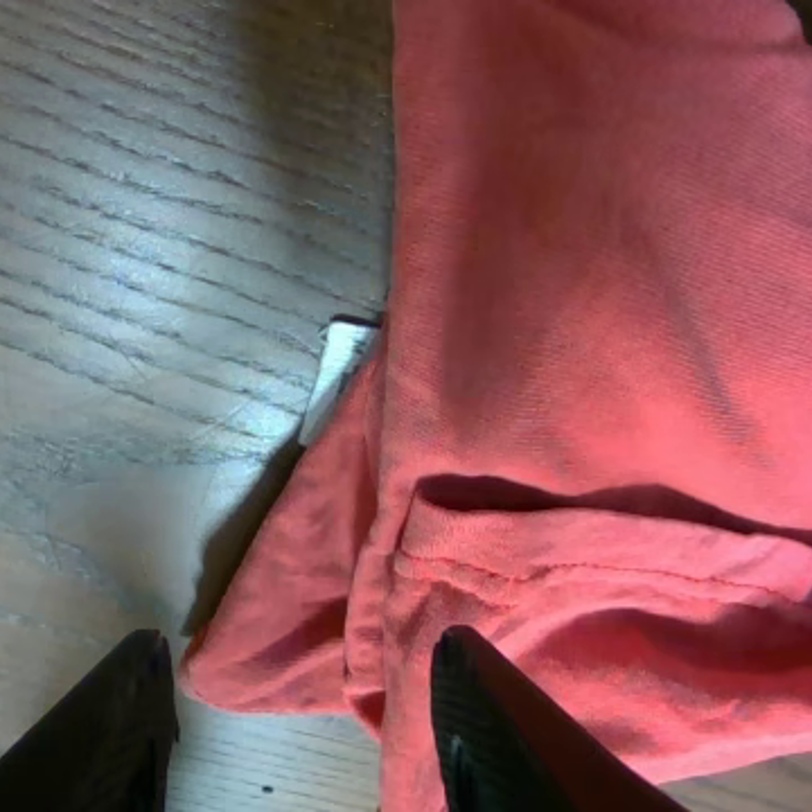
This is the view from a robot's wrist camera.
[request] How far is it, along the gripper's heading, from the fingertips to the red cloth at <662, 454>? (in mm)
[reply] roughly 55mm
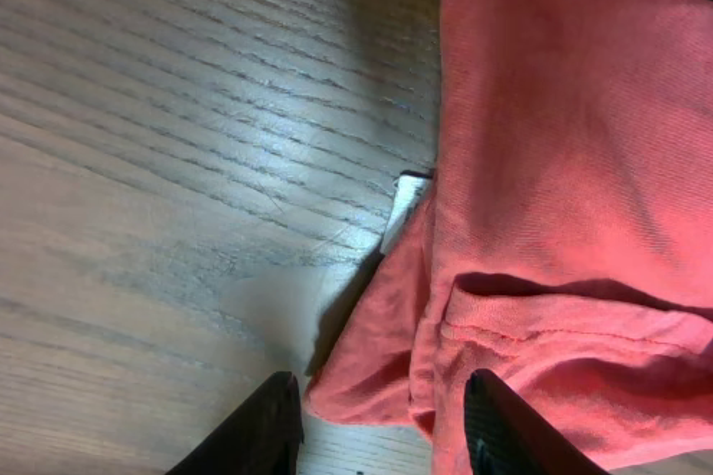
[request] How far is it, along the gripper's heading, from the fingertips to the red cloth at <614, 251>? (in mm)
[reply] roughly 55mm
